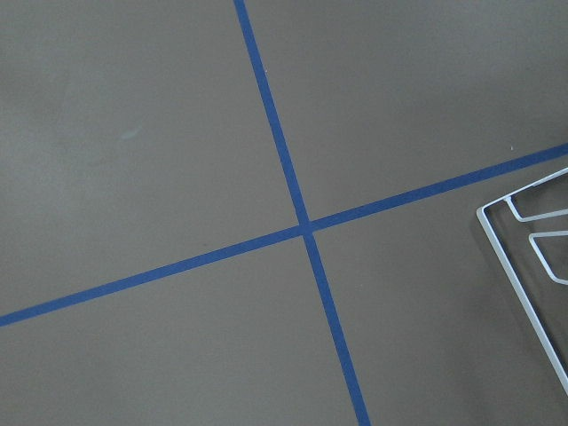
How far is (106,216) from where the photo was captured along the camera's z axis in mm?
414

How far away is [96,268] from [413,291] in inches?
12.01

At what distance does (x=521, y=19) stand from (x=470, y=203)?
0.18 m

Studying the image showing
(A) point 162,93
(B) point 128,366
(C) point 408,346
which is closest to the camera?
(C) point 408,346

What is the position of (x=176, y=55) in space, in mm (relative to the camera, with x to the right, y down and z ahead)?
(-111, -164, 424)

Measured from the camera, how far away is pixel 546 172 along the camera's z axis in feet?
1.22

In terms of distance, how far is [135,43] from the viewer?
1.415 ft

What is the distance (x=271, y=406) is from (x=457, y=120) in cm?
31.5

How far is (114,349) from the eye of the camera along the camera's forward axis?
0.40m

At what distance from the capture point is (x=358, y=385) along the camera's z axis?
368 mm

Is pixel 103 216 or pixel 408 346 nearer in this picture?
pixel 408 346

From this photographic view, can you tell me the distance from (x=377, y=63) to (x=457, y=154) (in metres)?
0.12

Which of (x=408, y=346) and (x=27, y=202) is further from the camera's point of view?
(x=27, y=202)

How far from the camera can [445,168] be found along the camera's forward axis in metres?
0.38

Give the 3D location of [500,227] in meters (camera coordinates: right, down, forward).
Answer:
(0.193, 0.012, 0.368)

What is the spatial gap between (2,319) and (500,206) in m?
0.49

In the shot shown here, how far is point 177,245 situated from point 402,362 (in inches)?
9.23

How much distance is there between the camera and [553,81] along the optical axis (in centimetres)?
37.9

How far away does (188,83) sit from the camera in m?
0.42

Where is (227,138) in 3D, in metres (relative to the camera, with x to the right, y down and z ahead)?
(-0.056, -0.076, 0.408)

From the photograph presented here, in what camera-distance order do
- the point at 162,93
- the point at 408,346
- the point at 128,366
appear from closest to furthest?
1. the point at 408,346
2. the point at 128,366
3. the point at 162,93

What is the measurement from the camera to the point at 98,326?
402mm

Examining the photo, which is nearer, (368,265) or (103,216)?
(368,265)
